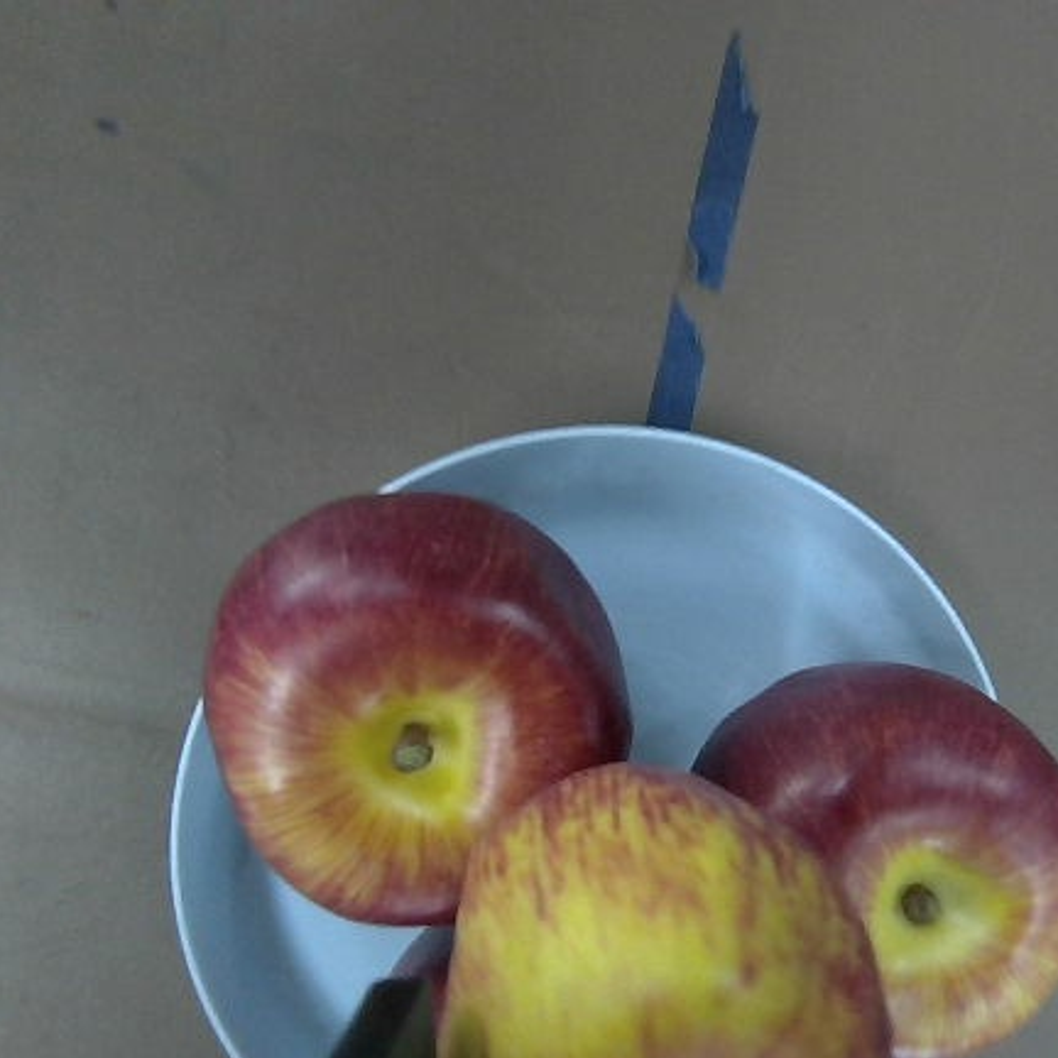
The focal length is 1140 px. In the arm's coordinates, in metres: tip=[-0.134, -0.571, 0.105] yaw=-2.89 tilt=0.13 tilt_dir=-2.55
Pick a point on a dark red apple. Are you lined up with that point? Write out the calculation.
Dark red apple: at (944, 814)
Spot straight below the gripper: (775, 1000)
Error right in the picture: about 0.038 m
Error up in the picture: about 0.015 m
Picture right, in the arm's axes = (cos(yaw), sin(yaw)) = (cos(-2.89), sin(-2.89)) = (-0.969, -0.249)
Picture up, in the arm's axes = (-sin(yaw), cos(yaw)) = (0.249, -0.969)
Move = error right * picture right + error up * picture up = 0.038 * (-0.969, -0.249) + 0.015 * (0.249, -0.969) = (-0.033, -0.024) m
New position = tip + move = (-0.134, -0.571) + (-0.033, -0.024) = (-0.167, -0.595) m
Distance to move = sqrt((-0.033)^2 + (-0.024)^2) = 0.041 m
Lined up (within 0.02 m)? 0.041 >= 0.02, so no
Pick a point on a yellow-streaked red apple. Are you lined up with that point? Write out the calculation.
Yellow-streaked red apple: at (667, 1010)
Spot straight below the gripper: (775, 1000)
Error right in the picture: about -0.016 m
Error up in the picture: about 0.008 m
Picture right, in the arm's axes = (cos(yaw), sin(yaw)) = (cos(-2.89), sin(-2.89)) = (-0.969, -0.249)
Picture up, in the arm's axes = (-sin(yaw), cos(yaw)) = (0.249, -0.969)
Move = error right * picture right + error up * picture up = -0.016 * (-0.969, -0.249) + 0.008 * (0.249, -0.969) = (0.017, -0.004) m
New position = tip + move = (-0.134, -0.571) + (0.017, -0.004) = (-0.117, -0.575) m
Distance to move = sqrt(0.017^2 + (-0.004)^2) = 0.017 m
Lined up (within 0.02 m)? 0.017 < 0.02, so yes
